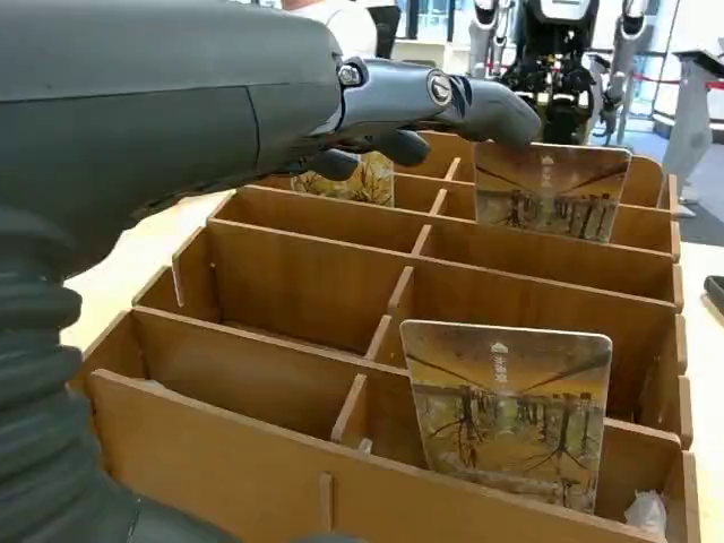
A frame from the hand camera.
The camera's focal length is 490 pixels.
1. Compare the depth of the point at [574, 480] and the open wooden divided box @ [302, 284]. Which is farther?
The open wooden divided box @ [302, 284] sits farther back.
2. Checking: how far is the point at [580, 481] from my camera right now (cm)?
About 13.6cm.
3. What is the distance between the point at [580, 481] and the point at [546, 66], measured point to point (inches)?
Estimated: 88.1in.
